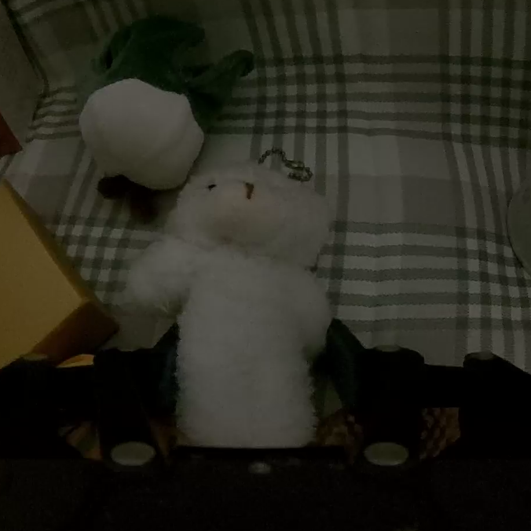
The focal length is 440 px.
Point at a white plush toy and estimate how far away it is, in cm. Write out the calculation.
Position in the image: (246, 231)
Edge pixels: (143, 308), (328, 304)
Span in the image = √((328 - 143)² + (308 - 304)²) = 185 px
Physical span ≈ 5.9 cm
Distance = focal length · physical span / span in the image = 440 · 5.9 / 185 = 14.0 cm
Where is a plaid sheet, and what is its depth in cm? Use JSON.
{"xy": [423, 1], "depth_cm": 16.9}
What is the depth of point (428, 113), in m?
0.204
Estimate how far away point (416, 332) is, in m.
0.158
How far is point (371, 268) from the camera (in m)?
0.173
